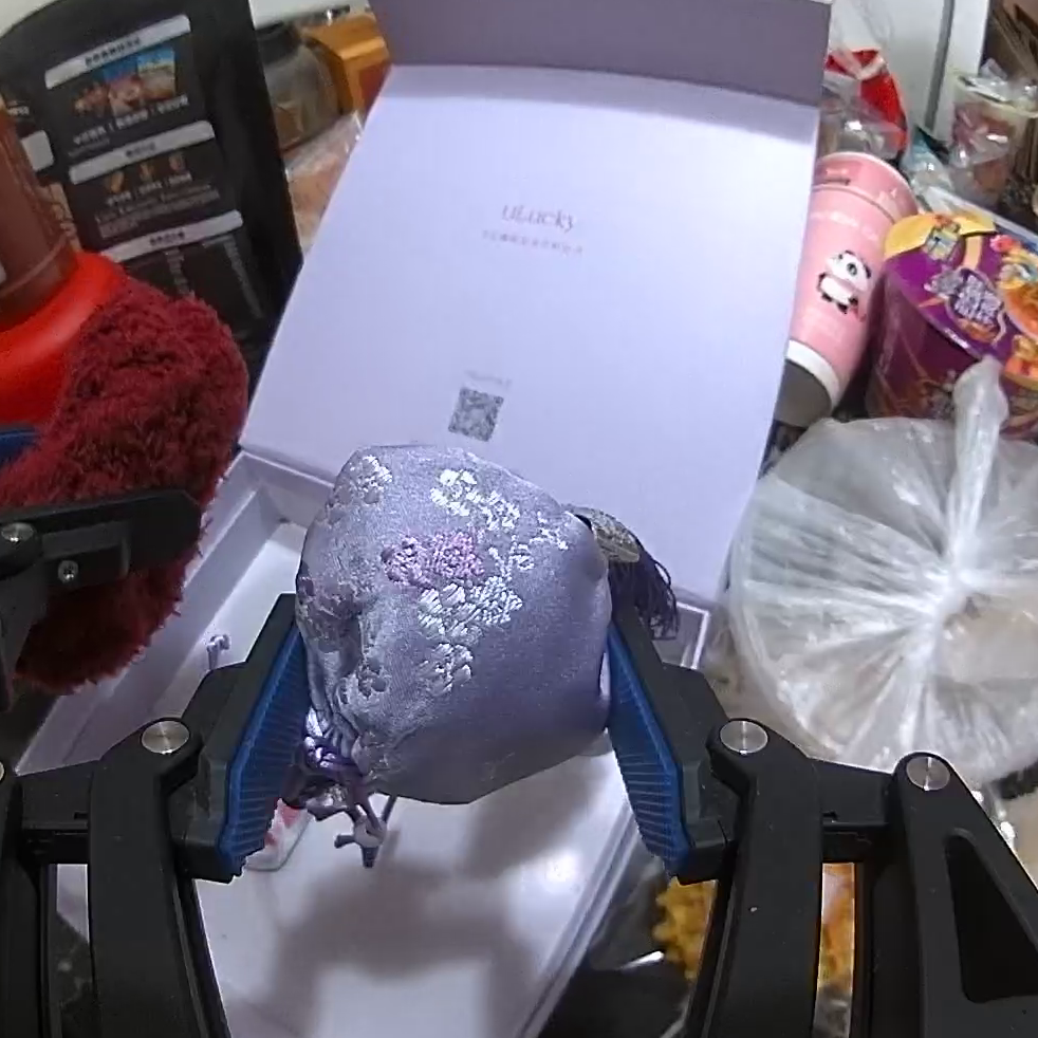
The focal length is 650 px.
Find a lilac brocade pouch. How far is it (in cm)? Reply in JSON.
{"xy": [459, 625], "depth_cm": 9.0}
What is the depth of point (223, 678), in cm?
9.1
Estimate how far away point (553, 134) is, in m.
0.270
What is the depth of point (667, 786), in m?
0.070
